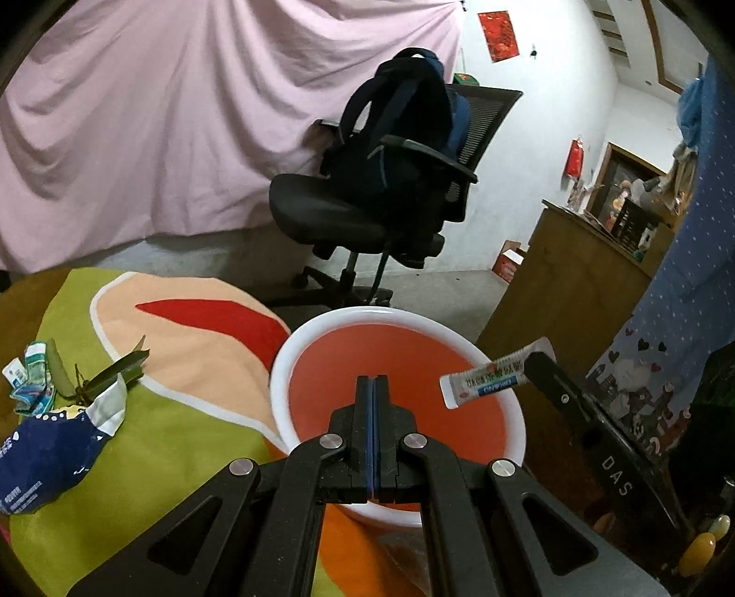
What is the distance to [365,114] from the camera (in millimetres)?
679

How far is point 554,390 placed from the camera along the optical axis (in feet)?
0.418

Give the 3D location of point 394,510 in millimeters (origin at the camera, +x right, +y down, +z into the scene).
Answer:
(20, 155, 168)

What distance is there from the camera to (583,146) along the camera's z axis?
1.916m

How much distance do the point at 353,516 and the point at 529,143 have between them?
2.236 metres

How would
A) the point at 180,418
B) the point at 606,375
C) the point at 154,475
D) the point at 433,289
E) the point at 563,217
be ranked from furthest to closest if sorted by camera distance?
1. the point at 433,289
2. the point at 563,217
3. the point at 606,375
4. the point at 180,418
5. the point at 154,475

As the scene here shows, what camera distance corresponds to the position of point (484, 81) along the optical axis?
3.575ft

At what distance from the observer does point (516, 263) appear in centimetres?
210.0

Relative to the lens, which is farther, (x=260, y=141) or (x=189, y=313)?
(x=260, y=141)

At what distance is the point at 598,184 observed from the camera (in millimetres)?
2529

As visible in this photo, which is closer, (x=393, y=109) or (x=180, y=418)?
(x=180, y=418)

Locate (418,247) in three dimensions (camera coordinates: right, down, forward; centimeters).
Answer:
(11.3, -11.3, 62.3)

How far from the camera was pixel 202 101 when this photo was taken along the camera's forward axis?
2.018 feet

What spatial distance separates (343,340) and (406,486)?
11.36 inches

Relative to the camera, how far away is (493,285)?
1.970 meters

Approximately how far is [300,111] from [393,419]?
1019 millimetres

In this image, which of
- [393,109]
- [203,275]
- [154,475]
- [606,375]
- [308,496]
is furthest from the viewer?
[203,275]

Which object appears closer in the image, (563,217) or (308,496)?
(308,496)

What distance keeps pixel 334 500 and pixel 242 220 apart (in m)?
1.032

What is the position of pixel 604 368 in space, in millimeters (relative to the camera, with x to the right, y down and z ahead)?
(500, 141, 434)

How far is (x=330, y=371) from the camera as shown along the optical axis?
1.117ft

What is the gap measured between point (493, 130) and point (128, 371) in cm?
78.4

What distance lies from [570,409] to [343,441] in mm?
117
